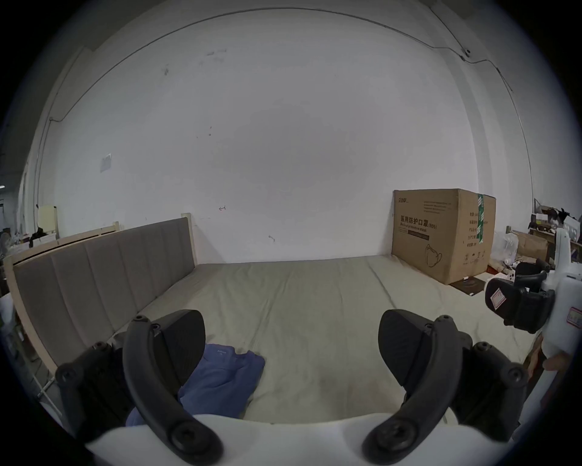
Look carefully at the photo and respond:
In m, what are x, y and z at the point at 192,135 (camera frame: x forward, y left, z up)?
(1.000, 0.728, 0.724)

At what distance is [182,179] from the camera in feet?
3.473

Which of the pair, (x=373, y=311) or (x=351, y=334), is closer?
(x=351, y=334)

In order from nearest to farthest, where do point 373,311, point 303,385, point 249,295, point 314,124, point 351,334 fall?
point 303,385 → point 351,334 → point 373,311 → point 249,295 → point 314,124

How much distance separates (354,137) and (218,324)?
4.381ft

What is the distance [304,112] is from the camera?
39.65 inches

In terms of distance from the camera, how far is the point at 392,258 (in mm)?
1111

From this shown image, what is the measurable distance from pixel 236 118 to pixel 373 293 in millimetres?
1350

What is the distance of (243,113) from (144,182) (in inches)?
37.86

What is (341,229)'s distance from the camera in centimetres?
118.1

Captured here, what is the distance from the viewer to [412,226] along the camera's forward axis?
96.4 centimetres

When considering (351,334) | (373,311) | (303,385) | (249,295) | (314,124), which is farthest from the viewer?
(314,124)

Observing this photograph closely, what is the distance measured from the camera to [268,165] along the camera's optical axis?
3.536 feet

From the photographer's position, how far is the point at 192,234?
113.6 cm

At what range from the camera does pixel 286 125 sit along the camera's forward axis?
1.025m

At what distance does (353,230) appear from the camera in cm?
118.6

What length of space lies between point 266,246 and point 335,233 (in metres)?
0.488

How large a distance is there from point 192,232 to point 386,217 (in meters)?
1.456

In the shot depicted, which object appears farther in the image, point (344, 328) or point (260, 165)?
point (260, 165)

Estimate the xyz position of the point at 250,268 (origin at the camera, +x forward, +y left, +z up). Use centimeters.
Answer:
(106.3, 26.1, -22.0)

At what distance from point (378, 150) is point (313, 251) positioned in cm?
89.5

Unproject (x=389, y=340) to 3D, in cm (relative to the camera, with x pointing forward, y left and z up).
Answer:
(7.1, -5.3, -5.7)
